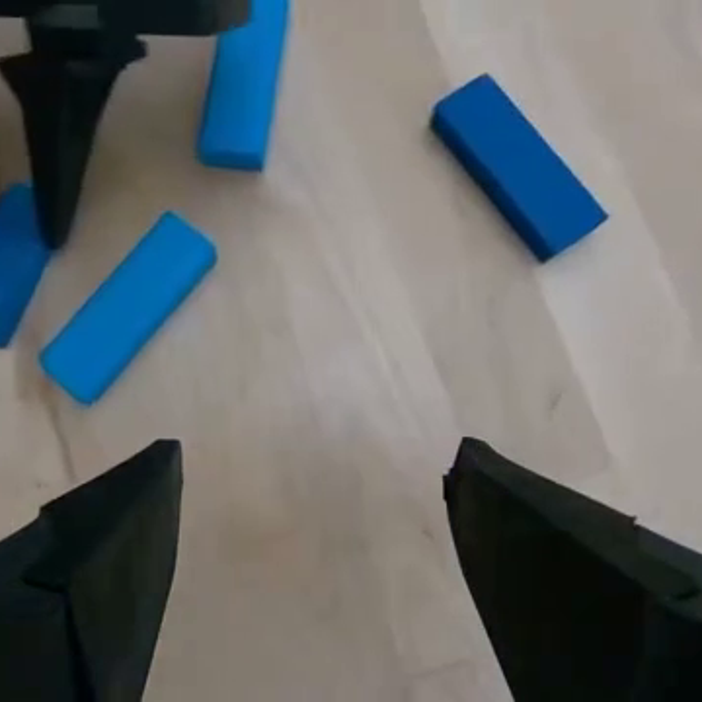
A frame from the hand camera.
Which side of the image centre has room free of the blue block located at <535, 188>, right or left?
Left.
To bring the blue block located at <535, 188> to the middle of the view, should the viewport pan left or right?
Right.
